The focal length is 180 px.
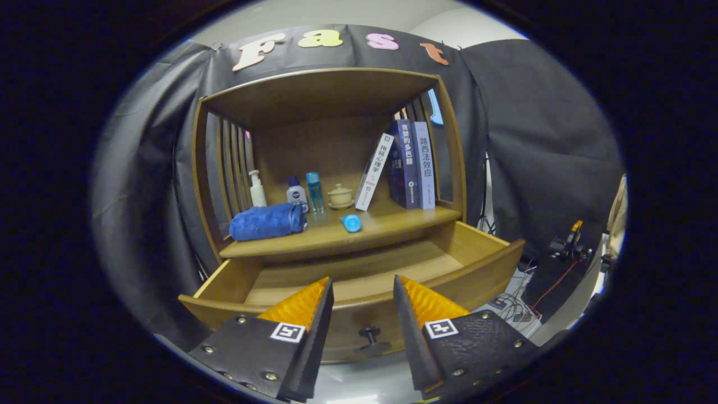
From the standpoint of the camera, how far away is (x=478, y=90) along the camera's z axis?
81.6 cm

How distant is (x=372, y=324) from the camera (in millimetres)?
182

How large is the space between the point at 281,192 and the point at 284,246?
0.361 metres

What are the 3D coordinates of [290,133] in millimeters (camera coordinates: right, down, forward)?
(-264, -315, 576)

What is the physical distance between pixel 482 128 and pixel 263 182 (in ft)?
4.129

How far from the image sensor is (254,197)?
1.626 ft

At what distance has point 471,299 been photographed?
218 mm

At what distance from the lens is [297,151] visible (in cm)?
59.5

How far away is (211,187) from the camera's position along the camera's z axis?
58.0cm

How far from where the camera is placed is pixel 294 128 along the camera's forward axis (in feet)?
1.885

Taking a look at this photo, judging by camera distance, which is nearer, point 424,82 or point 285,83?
point 285,83

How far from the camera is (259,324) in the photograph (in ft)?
0.202

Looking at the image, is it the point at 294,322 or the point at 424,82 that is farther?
the point at 424,82

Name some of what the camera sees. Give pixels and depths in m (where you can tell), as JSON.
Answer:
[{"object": "open drawer", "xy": [359, 275], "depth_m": 0.386}, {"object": "royal-blue towel", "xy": [266, 221], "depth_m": 0.345}, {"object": "honey-brown wooden cabinet", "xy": [449, 168]}]

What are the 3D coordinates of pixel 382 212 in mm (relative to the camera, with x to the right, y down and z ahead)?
(49, 9, 470)

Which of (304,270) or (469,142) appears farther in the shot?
(469,142)

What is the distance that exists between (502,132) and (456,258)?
101.6 cm

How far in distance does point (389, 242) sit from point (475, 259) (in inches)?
9.99
